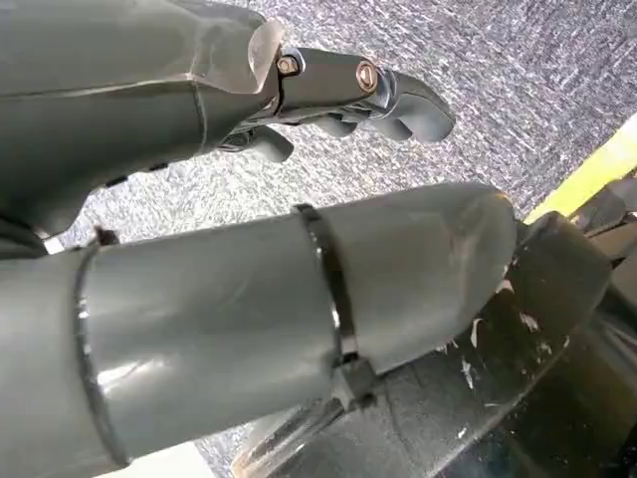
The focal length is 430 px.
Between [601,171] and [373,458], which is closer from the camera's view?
[373,458]

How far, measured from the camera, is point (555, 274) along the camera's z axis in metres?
0.075

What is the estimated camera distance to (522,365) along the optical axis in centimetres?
6.6

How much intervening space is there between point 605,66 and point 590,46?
29 millimetres

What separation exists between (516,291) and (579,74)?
53.4 centimetres

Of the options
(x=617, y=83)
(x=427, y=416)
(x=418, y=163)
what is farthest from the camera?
(x=418, y=163)

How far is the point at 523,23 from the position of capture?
50.6 cm

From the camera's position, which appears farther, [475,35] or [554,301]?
[475,35]

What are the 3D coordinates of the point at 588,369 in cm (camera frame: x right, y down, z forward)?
(4.6, 2.2, 6.9)

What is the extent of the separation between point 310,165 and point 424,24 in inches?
10.81

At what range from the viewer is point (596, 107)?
1.566 feet

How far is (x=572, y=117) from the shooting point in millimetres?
492

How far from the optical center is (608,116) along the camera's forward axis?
18.59 inches

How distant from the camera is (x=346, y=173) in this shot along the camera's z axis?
681mm

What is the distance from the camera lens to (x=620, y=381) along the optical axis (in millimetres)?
71

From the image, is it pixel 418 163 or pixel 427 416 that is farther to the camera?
pixel 418 163

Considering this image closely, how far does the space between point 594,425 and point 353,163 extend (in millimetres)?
623

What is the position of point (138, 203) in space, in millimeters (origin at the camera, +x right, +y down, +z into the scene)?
(-408, -81, 997)

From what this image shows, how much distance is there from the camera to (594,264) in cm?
8.1

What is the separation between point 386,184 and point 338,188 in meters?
0.086

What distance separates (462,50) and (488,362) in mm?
578

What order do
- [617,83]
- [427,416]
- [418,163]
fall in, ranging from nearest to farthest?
[427,416]
[617,83]
[418,163]

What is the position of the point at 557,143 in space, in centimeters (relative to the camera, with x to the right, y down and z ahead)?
(29.5, -11.7, 50.6)
